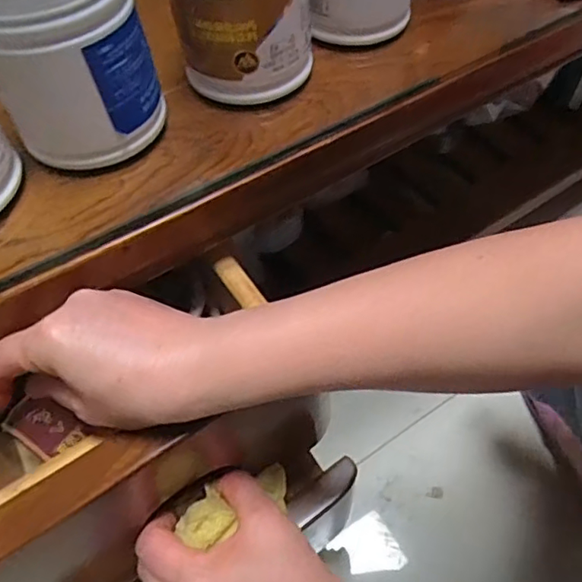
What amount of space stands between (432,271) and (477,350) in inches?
1.62

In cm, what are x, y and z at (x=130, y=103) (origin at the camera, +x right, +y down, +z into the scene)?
(-9.2, -10.8, 31.9)

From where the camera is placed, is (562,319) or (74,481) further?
(74,481)

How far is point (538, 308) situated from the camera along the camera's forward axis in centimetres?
24.0

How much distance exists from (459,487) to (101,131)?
1.996ft

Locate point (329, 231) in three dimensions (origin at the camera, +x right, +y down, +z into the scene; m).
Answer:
(0.052, -0.080, 0.737)

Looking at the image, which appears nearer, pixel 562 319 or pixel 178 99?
pixel 562 319

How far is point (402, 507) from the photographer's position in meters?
0.720

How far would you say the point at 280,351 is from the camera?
27.4 cm

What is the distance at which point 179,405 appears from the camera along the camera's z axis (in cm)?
28.5

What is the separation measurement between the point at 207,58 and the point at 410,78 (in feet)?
0.463

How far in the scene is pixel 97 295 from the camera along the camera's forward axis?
12.25 inches

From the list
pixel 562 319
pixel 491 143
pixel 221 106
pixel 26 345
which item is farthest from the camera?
pixel 491 143

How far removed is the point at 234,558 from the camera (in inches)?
13.62

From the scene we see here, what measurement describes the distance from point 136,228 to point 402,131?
203mm

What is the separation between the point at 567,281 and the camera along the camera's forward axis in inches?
9.26

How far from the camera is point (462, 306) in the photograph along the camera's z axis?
250 millimetres

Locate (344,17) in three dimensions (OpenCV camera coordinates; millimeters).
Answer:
(38, -196, 382)

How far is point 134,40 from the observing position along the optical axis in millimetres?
305

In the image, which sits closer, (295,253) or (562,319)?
(562,319)

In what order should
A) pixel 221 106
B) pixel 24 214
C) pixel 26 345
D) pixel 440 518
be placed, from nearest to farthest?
pixel 26 345 < pixel 24 214 < pixel 221 106 < pixel 440 518

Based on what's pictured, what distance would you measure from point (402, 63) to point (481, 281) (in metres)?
0.216

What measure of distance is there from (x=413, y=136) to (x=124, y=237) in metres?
0.229
